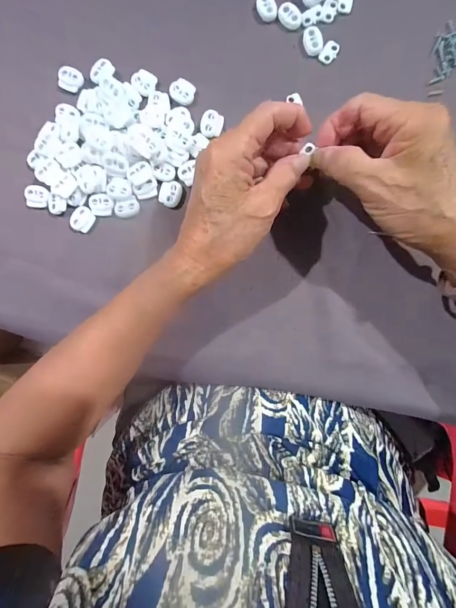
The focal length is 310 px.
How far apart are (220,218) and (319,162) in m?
0.089

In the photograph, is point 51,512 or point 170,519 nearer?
point 170,519

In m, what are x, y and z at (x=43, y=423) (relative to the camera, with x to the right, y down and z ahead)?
(-0.139, 0.090, 0.233)

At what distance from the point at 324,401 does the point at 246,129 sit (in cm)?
23.7

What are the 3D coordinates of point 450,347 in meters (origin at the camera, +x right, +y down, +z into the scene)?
(0.192, 0.038, 0.269)

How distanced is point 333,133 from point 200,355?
20.4 centimetres

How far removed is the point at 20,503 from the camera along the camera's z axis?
214mm

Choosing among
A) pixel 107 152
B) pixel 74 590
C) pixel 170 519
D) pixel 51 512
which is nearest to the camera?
pixel 74 590

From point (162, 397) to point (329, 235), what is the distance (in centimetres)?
23.1

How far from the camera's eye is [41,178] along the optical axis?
0.268 metres

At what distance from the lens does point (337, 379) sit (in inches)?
11.25

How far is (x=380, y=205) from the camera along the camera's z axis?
202 mm

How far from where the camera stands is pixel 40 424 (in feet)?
0.763

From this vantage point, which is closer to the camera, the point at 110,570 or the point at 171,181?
the point at 110,570

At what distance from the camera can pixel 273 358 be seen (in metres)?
0.285

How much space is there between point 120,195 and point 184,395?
0.659ft

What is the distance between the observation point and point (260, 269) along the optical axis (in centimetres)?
27.4

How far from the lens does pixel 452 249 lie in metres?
0.195

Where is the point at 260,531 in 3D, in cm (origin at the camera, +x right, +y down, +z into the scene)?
(1.9, 13.4, 18.3)

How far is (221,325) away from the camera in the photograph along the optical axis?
0.276 meters

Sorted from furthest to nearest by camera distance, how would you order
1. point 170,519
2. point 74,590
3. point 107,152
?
1. point 107,152
2. point 170,519
3. point 74,590

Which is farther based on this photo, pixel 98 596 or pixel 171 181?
pixel 171 181

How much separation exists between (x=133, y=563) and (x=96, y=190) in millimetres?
270
